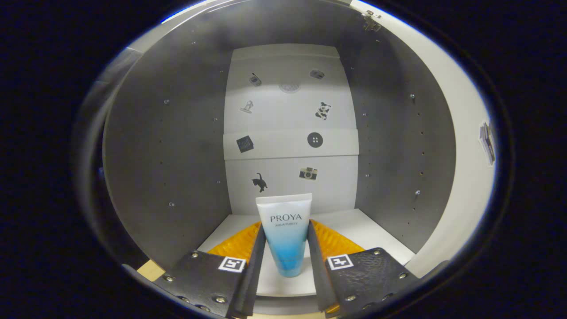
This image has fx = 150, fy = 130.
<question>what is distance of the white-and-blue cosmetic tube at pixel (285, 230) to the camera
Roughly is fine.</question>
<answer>12 cm</answer>
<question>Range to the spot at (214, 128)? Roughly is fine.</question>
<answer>29 cm</answer>
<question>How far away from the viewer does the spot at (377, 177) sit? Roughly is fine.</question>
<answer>26 cm</answer>
